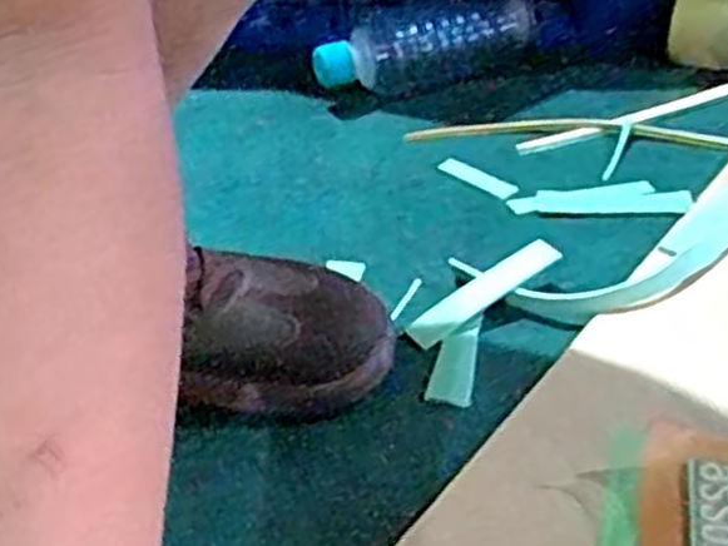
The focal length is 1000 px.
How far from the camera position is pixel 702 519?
0.394 meters

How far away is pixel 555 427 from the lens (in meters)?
0.443

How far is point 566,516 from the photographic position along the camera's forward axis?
1.340 feet

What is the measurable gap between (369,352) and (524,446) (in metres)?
0.089

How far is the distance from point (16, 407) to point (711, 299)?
2.263 feet

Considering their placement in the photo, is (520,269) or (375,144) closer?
(520,269)

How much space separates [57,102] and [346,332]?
27.7 centimetres

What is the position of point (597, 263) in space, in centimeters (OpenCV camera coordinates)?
(13.5, -0.5, 57.6)

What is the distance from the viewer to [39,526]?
20.4 centimetres

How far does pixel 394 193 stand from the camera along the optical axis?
0.659 m

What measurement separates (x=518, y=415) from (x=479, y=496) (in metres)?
0.048

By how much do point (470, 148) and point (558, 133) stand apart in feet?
0.202

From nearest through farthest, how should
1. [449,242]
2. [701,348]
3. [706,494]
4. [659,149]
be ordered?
[706,494]
[449,242]
[659,149]
[701,348]

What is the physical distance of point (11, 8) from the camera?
219 millimetres

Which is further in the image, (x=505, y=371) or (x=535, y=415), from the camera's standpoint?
(x=505, y=371)

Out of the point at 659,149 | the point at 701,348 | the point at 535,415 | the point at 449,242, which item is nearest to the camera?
the point at 535,415

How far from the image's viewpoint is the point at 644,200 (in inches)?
23.91

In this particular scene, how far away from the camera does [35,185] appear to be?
0.224 metres

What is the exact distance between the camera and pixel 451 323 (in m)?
0.522

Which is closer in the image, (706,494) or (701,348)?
(706,494)

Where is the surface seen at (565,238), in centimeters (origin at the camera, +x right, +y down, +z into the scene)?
(12.0, -2.0, 59.1)

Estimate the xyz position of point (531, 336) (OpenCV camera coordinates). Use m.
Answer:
(0.089, 0.033, 0.527)

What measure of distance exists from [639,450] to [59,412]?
0.277 m
